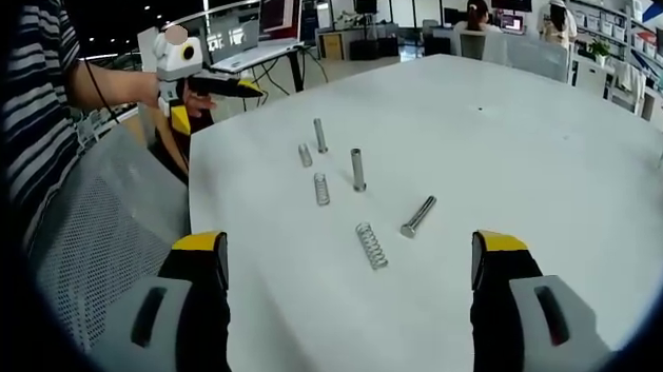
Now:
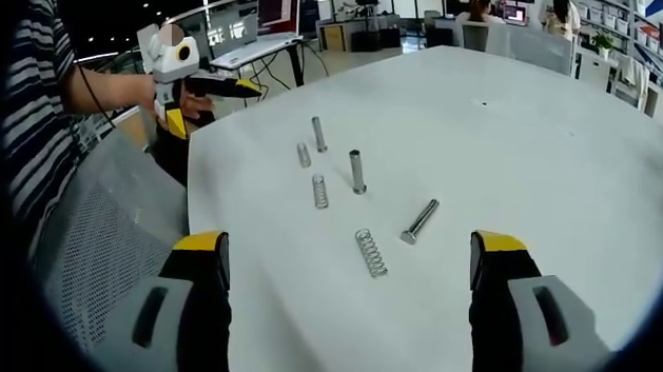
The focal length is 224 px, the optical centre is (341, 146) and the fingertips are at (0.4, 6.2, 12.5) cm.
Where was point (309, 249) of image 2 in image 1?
[310, 243]
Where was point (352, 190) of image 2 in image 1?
[353, 188]
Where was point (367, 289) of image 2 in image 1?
[366, 283]
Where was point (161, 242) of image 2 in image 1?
[161, 241]
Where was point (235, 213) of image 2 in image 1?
[236, 212]
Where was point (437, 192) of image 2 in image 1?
[434, 190]
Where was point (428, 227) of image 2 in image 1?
[426, 221]
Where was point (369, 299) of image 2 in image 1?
[368, 293]
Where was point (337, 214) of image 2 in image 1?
[338, 211]
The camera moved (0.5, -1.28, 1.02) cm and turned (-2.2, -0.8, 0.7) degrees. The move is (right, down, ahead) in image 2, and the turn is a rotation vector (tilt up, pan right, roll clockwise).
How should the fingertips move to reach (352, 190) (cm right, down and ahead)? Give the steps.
Same point in image 1: (353, 188)
Lens distortion: small
With the camera's turn undone = (353, 188) rotated by (2.2, 0.8, -0.7) degrees = (357, 179)
Shift in y = 179 - 190 = -11 px
Pixels from centre = 179 - 146 = 33 px
Depth = (focal length * move down - pixels from centre * move ahead) / shift = (224 * (-1.28) - 33 * 1.02) / (-11) = (-286.72 - 33.66) / (-11) = -320.38 / (-11) = 29.1 cm
Right of the camera = (x - centre x) * depth / focal length = (352 - 341) * 29.1 / 224 = 1.4 cm
Down from the camera = (y - centre y) * depth / focal length = (190 - 146) * 29.1 / 224 = 5.7 cm
From the fingertips = (right, down, depth) - fingertips = (1.4, 5.7, 29.1) - (0.4, 6.2, 12.5) = (1.0, -0.5, 16.6) cm
Between the fingers? no
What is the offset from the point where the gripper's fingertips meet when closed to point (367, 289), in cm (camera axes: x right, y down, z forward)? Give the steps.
Same point in image 1: (366, 283)
Lens distortion: too large to triangulate
Depth by eye ~ 17.3 cm
Right of the camera ~ 2.3 cm
Down from the camera ~ 13.0 cm
From the fingertips = (right, down, depth) - fingertips = (2.3, 13.0, 17.3) - (0.4, 6.2, 12.5) = (1.9, 6.8, 4.8) cm
Between the fingers? no
